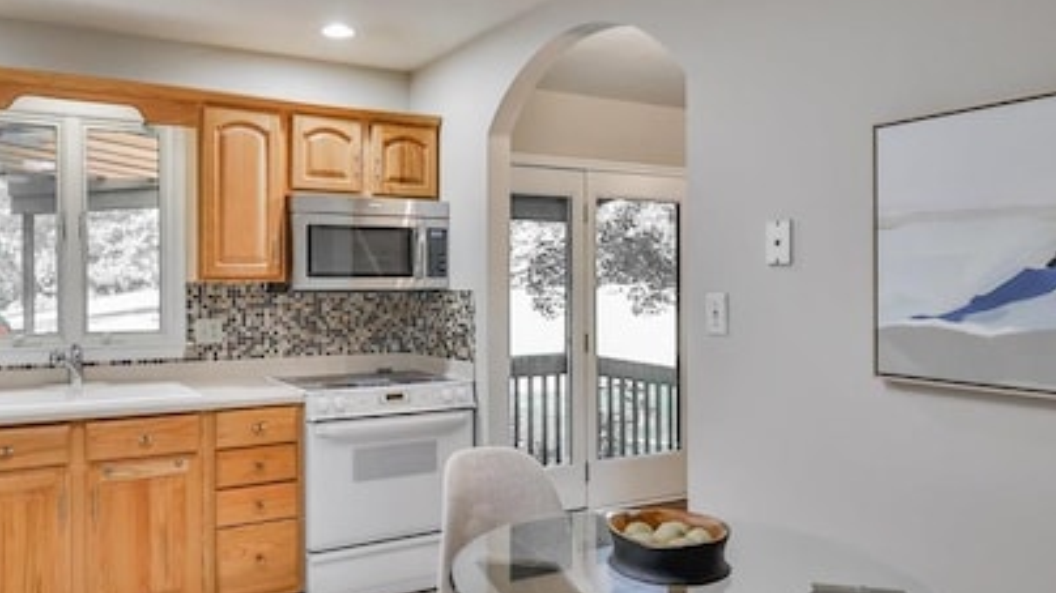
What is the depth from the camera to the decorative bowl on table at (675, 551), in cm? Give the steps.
Edges: (608, 534), (729, 536)
Actual size across the view ≈ 24.9 cm
Size in pixels = √((729 - 608)² + (536 - 534)²) = 121 px
Focal length ≈ 830 px
Distance = focal length · actual size / size in pixels = 830 · 24.9 / 121 = 170.8 cm
